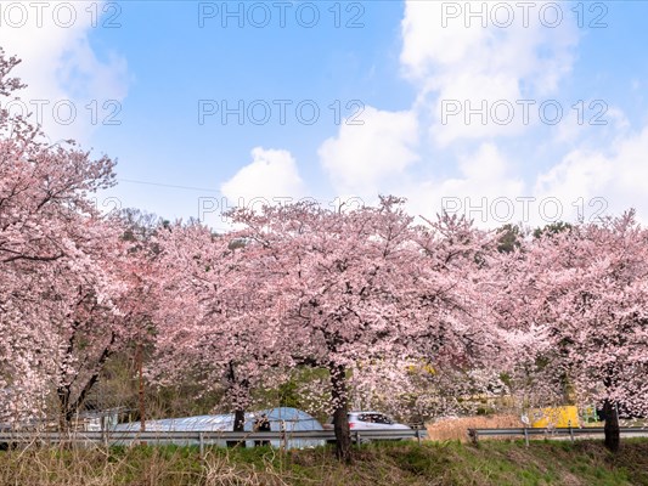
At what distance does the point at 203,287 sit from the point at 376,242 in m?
4.93

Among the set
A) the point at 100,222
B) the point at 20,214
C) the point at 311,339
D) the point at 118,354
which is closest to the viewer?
the point at 20,214

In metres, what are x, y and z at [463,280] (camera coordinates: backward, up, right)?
(-15.31, -0.88, 3.30)

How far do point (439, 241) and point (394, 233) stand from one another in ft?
8.76

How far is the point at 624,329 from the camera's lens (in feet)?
67.4

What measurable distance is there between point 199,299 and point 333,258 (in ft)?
14.1

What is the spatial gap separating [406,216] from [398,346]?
10.9 feet

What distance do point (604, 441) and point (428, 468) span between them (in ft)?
32.5

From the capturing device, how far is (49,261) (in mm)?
11310

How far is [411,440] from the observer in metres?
17.4

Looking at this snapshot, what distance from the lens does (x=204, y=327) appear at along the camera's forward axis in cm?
1579

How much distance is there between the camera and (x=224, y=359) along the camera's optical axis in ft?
53.5

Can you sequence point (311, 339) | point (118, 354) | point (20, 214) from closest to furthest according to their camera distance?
1. point (20, 214)
2. point (311, 339)
3. point (118, 354)

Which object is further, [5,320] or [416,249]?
[416,249]

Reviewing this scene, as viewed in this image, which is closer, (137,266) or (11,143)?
(11,143)

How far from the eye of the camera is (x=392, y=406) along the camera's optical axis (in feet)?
55.0

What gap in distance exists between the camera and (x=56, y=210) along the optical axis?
1203 centimetres

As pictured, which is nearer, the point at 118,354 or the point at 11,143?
the point at 11,143

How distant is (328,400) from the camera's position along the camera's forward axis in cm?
1502

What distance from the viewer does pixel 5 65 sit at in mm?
11932

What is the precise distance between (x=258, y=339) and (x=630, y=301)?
12.0 meters

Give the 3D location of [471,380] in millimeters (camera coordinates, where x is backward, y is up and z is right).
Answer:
(-17057, -3634, 3872)

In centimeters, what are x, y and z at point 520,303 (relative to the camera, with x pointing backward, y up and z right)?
(-2171, -202, 659)
